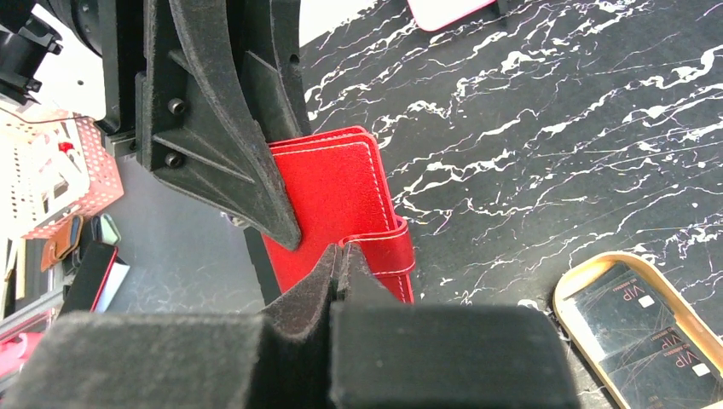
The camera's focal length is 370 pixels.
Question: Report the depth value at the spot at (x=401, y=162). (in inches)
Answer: 21.4 in

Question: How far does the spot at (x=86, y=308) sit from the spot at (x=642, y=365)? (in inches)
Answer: 31.5 in

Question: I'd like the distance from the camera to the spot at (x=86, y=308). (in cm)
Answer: 63.0 cm

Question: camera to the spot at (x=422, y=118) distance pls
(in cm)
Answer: 55.2 cm

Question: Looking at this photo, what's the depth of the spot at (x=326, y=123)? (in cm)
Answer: 61.6 cm

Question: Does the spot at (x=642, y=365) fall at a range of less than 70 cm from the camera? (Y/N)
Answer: Y

